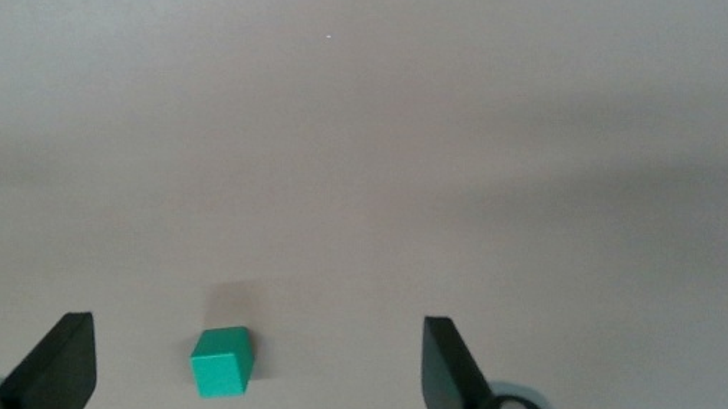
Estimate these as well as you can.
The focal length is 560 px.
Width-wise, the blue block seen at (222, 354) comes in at 6.6 cm.
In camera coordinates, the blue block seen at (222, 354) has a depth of 56.4 cm.
